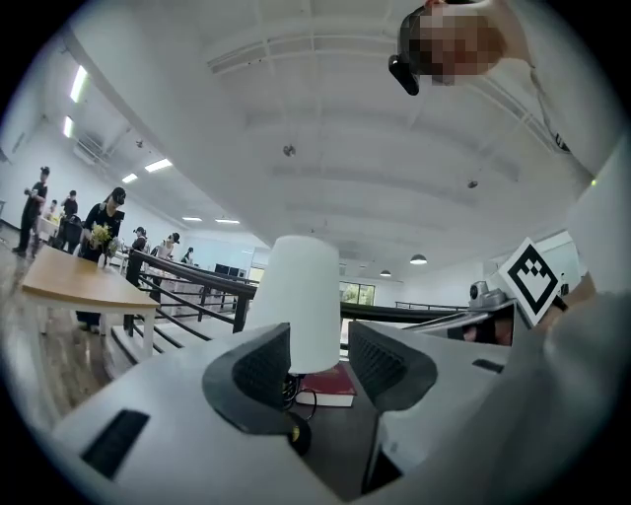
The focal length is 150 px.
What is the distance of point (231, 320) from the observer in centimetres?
78.7

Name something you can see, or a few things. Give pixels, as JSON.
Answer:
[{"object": "lamp", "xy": [302, 302]}]

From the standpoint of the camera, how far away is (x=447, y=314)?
0.664 metres

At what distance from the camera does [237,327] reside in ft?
2.540

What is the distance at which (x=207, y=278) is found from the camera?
855 millimetres
